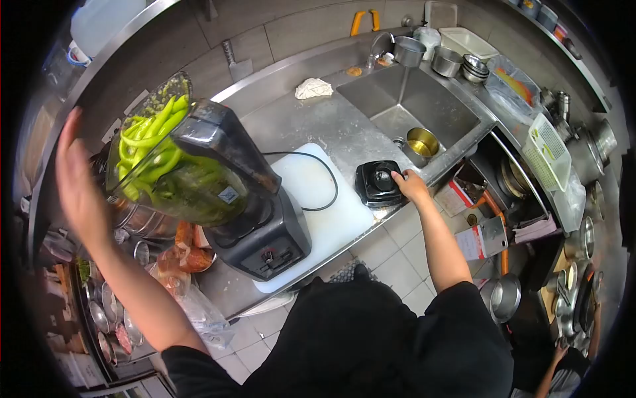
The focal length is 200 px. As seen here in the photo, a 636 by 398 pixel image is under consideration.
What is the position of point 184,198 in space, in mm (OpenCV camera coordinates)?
(-174, -4, 206)

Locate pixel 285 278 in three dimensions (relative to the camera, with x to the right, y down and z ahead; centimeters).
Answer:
(-11.4, 21.5, 53.4)

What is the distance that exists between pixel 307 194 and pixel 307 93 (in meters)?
0.470

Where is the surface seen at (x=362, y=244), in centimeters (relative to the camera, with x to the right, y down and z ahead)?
(25.5, 29.5, 136.9)

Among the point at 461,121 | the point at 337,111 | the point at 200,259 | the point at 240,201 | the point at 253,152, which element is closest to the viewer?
the point at 253,152

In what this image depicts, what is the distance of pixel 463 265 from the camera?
1.104 ft

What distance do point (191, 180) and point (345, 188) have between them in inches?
18.14

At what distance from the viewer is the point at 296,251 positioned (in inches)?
18.70

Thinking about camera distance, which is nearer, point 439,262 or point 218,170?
point 218,170

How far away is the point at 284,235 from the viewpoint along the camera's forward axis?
15.96 inches

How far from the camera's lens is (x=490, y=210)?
1401mm

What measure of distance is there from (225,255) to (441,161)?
0.737 m

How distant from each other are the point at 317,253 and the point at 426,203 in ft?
1.040

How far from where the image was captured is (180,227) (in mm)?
458

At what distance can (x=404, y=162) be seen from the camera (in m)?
0.651

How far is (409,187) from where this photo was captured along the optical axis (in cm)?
48.9

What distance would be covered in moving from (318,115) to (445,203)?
3.731 ft

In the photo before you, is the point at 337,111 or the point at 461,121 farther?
the point at 461,121

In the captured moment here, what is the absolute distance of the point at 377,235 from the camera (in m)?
1.405

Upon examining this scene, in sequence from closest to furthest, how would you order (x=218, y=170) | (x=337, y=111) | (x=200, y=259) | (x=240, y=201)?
(x=218, y=170) → (x=240, y=201) → (x=200, y=259) → (x=337, y=111)

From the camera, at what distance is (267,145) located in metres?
0.741

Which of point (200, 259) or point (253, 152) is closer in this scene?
point (253, 152)

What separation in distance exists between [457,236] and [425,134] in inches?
33.35
